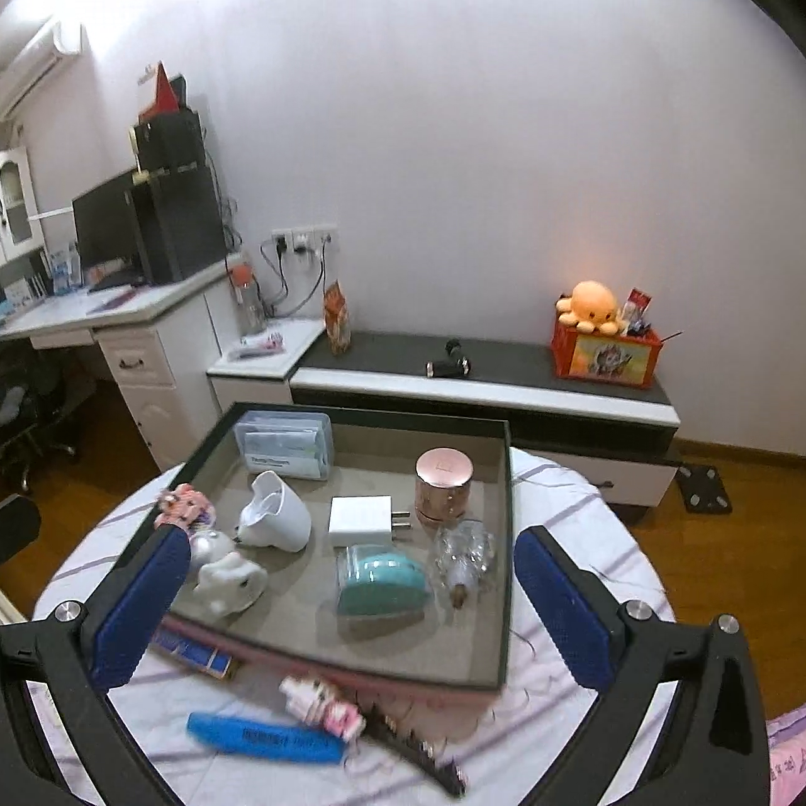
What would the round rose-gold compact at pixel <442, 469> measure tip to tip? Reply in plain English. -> I'd say 61 millimeters.
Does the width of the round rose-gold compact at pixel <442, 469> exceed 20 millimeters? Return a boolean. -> true
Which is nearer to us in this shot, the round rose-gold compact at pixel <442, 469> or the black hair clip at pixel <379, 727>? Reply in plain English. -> The black hair clip, it seems.
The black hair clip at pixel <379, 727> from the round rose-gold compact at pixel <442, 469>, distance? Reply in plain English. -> 197 millimeters or so.
